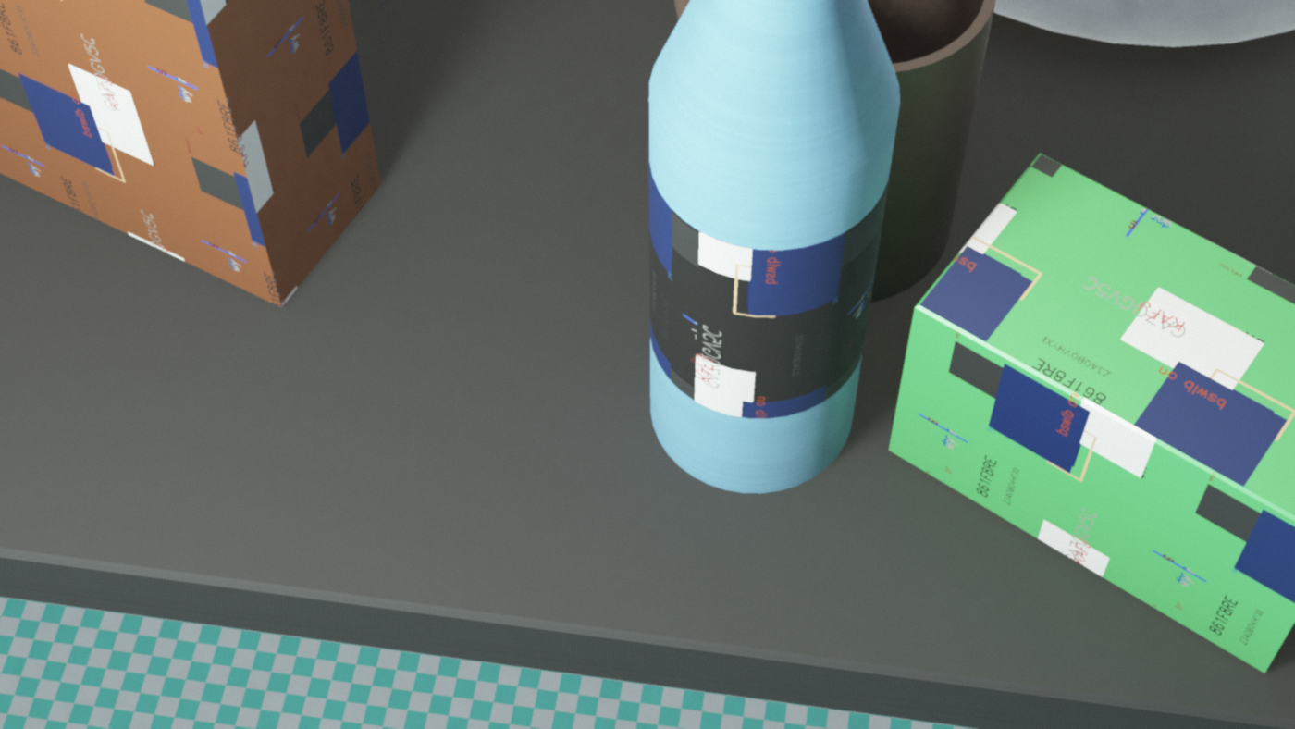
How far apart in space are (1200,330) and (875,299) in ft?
0.393

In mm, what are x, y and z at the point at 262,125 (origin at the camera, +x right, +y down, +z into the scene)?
(-107, -66, 557)

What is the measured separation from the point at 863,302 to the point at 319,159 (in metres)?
0.175

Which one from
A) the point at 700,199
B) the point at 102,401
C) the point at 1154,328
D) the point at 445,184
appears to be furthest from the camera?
the point at 445,184

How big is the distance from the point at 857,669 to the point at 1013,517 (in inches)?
2.53

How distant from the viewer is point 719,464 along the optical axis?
1.860 feet

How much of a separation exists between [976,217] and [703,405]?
0.448ft

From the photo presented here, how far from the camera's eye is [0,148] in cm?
62.9

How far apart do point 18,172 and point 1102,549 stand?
0.354 meters

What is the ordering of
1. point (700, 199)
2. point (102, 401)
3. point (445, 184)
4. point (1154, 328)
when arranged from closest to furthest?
point (700, 199)
point (1154, 328)
point (102, 401)
point (445, 184)

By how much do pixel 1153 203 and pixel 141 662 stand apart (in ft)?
3.723

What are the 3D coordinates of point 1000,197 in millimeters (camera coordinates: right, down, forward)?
(112, -53, 637)

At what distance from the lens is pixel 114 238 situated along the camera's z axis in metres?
0.629

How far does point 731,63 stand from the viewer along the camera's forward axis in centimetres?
44.7

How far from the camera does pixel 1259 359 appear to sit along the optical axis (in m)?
0.514

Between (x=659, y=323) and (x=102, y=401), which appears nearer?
(x=659, y=323)

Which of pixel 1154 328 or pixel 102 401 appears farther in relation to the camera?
pixel 102 401

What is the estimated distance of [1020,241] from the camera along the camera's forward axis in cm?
53.5

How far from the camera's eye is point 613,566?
563 mm

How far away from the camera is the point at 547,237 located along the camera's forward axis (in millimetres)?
629

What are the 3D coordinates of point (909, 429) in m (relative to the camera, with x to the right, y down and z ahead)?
(0.074, 0.018, 0.568)

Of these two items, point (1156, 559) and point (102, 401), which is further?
point (102, 401)

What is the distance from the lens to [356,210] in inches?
24.85
